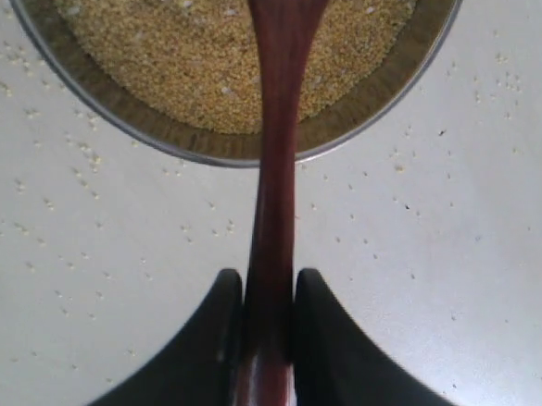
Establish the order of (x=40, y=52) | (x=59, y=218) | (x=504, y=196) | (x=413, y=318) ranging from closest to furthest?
1. (x=40, y=52)
2. (x=59, y=218)
3. (x=504, y=196)
4. (x=413, y=318)

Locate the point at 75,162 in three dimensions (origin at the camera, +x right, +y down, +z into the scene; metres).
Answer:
(-0.085, -0.018, 0.199)

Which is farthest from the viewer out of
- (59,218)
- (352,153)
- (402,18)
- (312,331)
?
(352,153)

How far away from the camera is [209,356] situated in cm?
7.8

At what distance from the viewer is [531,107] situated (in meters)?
0.247

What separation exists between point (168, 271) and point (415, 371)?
0.599 feet

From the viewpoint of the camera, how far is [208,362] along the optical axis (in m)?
0.076

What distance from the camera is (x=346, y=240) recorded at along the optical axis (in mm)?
253

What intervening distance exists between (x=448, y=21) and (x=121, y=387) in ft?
0.468

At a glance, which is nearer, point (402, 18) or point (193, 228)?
point (402, 18)

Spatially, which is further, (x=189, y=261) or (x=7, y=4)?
(x=189, y=261)

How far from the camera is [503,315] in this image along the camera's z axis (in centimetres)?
30.8

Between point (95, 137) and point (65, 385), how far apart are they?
0.136 m

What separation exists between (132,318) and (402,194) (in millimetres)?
156

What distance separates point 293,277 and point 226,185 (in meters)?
0.119

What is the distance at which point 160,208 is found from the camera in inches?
8.56

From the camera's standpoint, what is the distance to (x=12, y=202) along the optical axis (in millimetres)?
200

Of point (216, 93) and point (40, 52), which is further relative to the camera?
point (216, 93)

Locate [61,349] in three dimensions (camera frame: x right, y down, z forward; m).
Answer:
(-0.105, 0.074, 0.236)

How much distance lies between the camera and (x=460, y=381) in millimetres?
324

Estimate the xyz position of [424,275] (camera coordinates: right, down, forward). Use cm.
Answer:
(9.2, 4.3, 27.7)

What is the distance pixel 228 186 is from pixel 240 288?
0.121 meters

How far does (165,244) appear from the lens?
22.6cm
